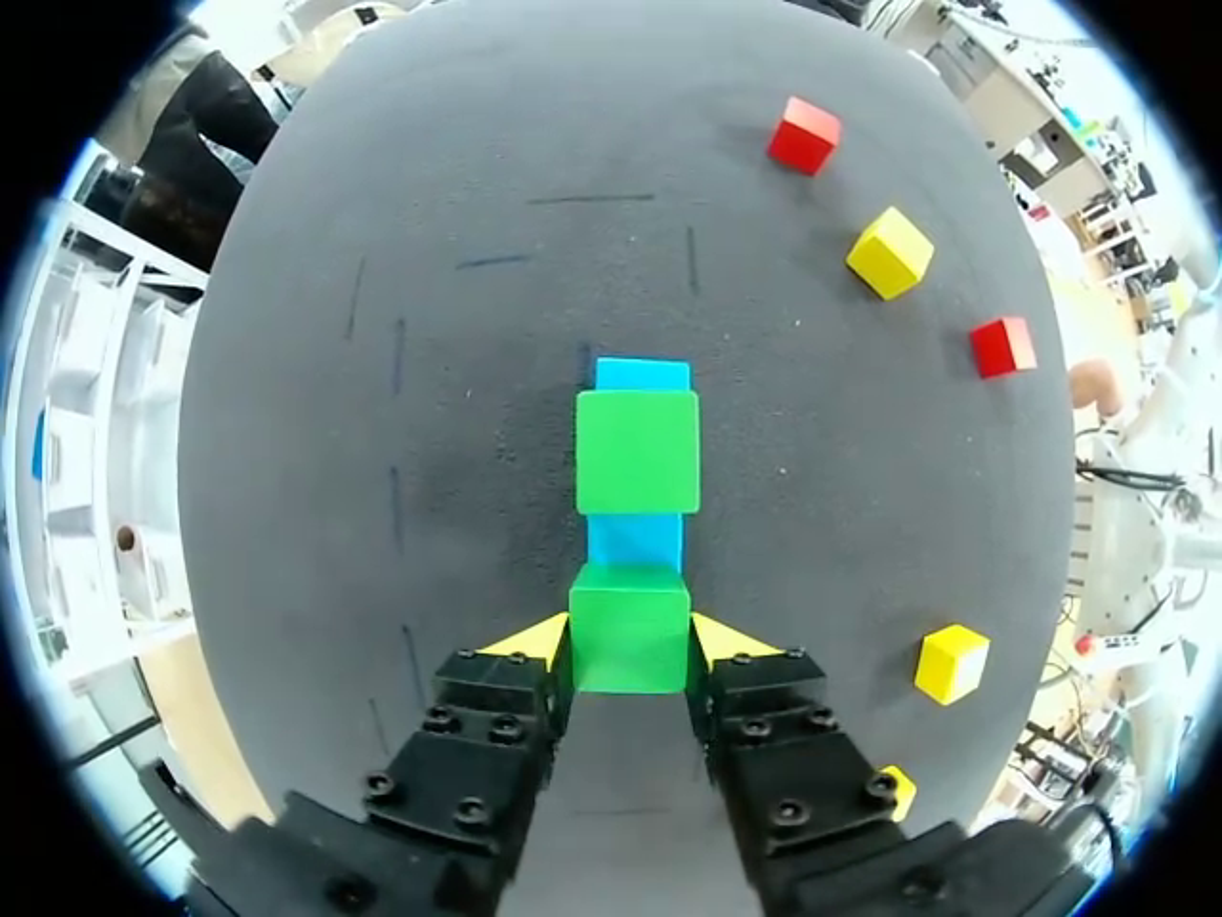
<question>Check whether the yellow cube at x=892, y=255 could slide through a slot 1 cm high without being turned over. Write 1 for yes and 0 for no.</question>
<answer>0</answer>
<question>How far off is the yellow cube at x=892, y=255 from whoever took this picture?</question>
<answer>approximately 13.3 cm</answer>
